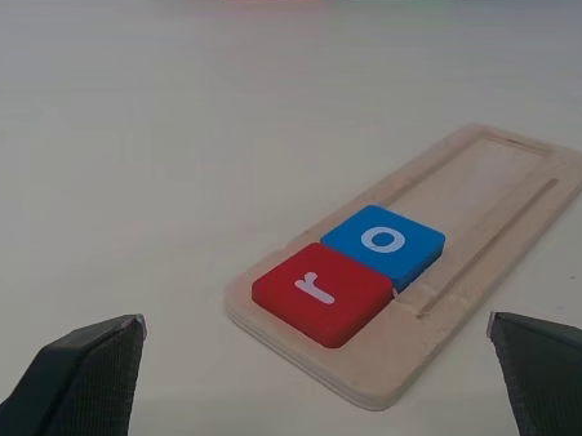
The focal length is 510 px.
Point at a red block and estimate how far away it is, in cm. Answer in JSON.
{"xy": [321, 292], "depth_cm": 15.1}
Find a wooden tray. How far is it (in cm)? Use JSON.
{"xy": [491, 186], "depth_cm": 20.9}
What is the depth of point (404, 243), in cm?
16.9
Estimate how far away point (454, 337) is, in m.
0.148
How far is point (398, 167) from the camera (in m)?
0.227
